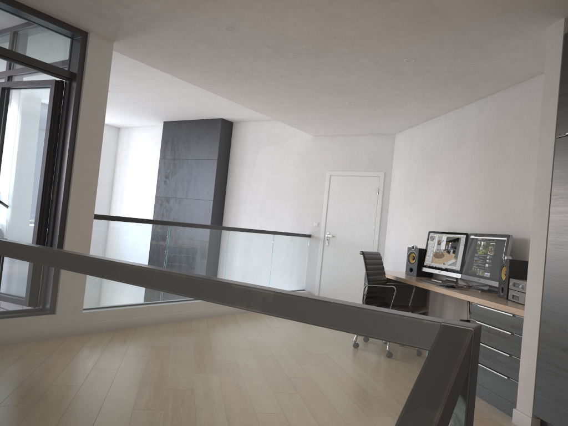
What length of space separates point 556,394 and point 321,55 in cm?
313

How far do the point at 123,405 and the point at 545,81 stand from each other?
3.33 m

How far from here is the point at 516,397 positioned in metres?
3.31

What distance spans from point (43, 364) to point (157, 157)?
8.96 m

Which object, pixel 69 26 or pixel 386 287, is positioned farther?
pixel 386 287

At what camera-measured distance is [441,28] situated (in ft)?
11.7

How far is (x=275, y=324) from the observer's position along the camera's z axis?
101 centimetres

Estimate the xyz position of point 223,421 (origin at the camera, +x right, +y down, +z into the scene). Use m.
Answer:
(-0.13, 0.45, 1.07)

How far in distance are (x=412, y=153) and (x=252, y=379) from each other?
236 inches

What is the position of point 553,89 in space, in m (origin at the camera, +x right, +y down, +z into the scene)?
(1.79, -0.82, 3.26)

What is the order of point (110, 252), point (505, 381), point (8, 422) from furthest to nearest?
point (110, 252), point (505, 381), point (8, 422)

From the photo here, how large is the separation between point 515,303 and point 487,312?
253mm

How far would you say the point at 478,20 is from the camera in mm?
3389

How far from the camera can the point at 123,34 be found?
432cm

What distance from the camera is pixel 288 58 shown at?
178 inches

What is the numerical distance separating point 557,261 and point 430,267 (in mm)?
2409

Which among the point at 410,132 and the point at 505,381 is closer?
the point at 505,381

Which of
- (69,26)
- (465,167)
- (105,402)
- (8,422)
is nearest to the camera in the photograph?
(105,402)

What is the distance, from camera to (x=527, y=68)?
4.18 meters

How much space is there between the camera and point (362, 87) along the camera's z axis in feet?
16.9

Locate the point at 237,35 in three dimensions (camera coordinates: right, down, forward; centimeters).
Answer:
(-39, -148, 410)

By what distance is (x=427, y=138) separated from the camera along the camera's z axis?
6240 mm
